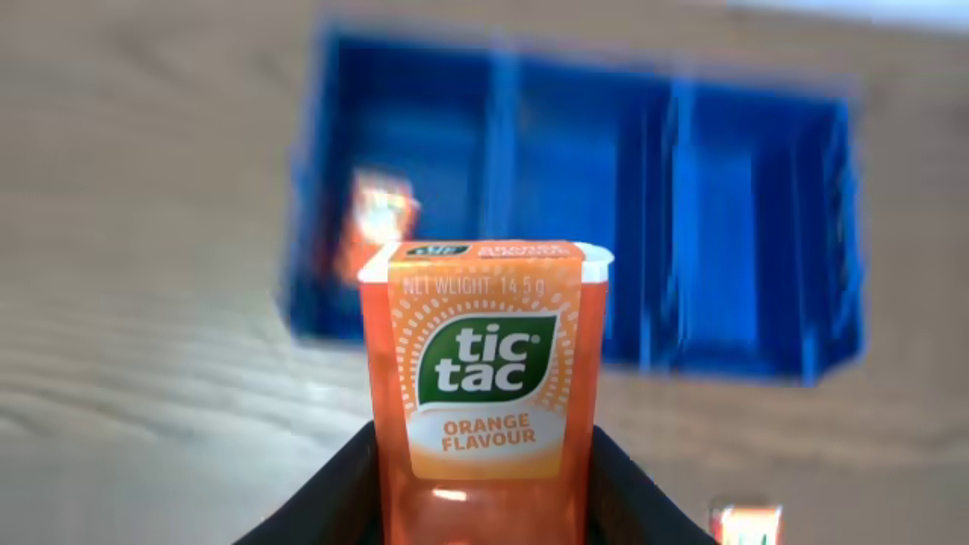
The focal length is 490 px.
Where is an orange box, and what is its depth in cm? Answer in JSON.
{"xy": [486, 309], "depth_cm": 7.3}
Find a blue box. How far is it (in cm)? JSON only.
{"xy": [688, 171], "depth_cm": 25.3}
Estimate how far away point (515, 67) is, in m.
0.26
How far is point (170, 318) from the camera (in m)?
0.29
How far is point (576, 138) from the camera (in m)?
0.34
